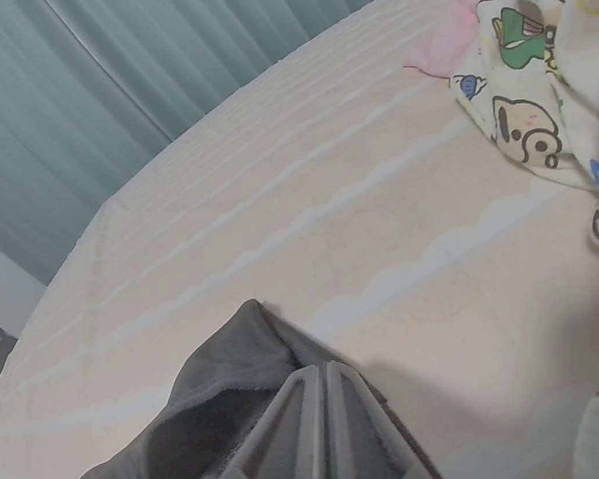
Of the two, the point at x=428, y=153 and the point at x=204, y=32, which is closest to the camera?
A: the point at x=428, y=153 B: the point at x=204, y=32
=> A
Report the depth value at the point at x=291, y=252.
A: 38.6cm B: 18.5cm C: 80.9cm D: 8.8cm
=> B
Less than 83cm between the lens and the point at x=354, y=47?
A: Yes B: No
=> A
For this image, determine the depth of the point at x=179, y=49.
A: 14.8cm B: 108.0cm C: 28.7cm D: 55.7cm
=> B
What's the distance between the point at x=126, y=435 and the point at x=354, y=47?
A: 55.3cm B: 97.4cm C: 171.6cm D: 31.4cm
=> A
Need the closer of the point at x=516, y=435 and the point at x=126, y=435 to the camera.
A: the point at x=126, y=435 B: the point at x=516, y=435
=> B
